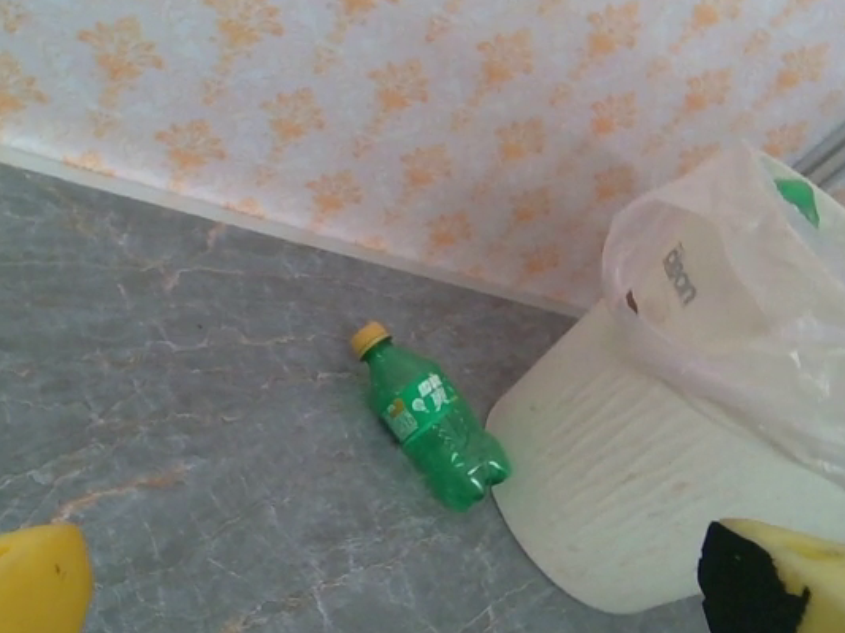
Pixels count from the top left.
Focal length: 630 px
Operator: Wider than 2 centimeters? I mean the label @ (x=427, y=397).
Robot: yes
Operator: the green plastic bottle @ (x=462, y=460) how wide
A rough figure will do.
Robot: 6 centimeters
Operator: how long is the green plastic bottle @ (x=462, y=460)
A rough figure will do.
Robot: 16 centimeters
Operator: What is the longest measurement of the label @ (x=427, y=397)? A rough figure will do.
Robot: 6 centimeters
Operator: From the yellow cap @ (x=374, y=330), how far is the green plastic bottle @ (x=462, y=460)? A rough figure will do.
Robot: 12 centimeters
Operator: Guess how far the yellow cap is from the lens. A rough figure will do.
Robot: 51 centimeters
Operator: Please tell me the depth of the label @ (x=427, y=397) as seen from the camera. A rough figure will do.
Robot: 47 centimeters
